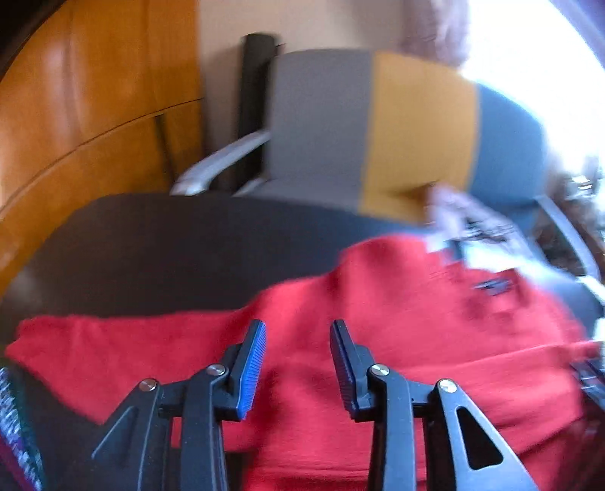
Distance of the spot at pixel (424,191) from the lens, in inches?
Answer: 27.8 in
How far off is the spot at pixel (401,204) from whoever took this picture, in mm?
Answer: 709 mm
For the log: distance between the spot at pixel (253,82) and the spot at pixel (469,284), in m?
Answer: 0.961 m
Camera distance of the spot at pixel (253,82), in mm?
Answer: 702 mm
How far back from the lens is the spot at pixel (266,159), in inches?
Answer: 32.2 in
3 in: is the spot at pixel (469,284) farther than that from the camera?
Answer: Yes
